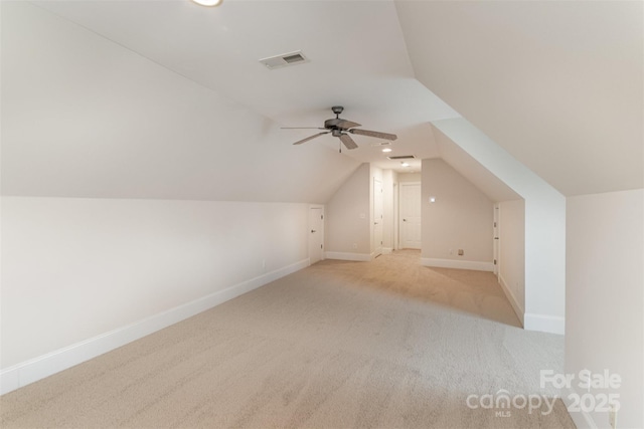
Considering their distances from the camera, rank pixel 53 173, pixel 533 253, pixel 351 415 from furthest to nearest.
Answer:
pixel 533 253, pixel 53 173, pixel 351 415

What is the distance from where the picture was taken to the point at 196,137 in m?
3.15

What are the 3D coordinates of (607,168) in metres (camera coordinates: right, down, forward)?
(1.31, -0.21, 1.33)

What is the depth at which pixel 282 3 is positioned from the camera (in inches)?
66.5

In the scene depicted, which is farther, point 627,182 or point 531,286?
point 531,286

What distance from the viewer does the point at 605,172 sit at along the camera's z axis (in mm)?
1378

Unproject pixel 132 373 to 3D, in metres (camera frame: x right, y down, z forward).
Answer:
(-1.65, 1.38, 2.53)

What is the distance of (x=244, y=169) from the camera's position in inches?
165

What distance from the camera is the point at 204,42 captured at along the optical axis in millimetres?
2104

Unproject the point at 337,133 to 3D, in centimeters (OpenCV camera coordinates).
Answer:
(18, -95, 339)

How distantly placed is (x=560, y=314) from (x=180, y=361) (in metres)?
4.09

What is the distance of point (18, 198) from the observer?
238cm

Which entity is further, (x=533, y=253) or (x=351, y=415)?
(x=533, y=253)

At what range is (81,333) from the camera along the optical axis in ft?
9.07

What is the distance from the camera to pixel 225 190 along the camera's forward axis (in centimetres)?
432

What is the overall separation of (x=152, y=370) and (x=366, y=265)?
513 centimetres

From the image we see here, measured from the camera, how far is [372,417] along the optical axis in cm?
200

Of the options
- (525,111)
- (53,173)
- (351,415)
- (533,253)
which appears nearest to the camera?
(525,111)

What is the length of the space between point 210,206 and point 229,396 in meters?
2.74

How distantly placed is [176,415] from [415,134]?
176 inches

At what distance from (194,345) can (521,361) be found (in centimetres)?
321

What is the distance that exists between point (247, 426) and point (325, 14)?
269cm

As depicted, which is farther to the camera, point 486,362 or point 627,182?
point 486,362
